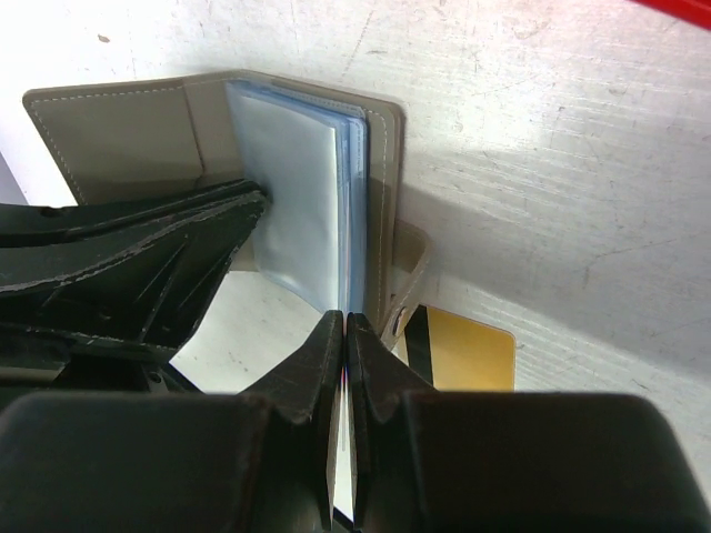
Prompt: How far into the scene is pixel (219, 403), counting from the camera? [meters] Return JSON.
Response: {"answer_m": 0.033}

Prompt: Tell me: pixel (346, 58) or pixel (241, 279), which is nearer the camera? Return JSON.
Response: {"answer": "pixel (346, 58)"}

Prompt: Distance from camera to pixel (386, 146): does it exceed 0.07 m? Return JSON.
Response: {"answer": true}

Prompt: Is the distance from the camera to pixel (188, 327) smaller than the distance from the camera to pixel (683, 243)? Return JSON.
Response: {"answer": false}

